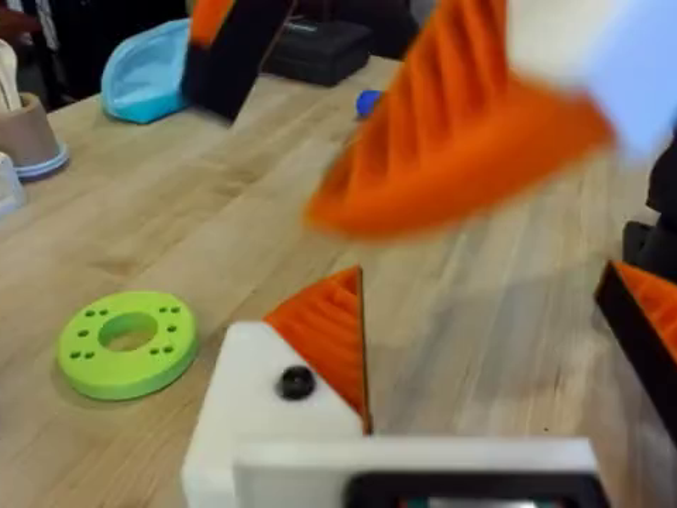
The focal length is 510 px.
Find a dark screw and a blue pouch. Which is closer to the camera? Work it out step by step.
Dark screw: at (295, 387), depth ≈ 15.9 cm
Blue pouch: at (144, 65), depth ≈ 63.9 cm
Compare the depths: 15.9 < 63.9
Answer: dark screw
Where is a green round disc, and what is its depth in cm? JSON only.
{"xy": [129, 336], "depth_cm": 36.3}
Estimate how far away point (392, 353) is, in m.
0.380
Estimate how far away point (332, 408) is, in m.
0.152
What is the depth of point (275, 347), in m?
0.171
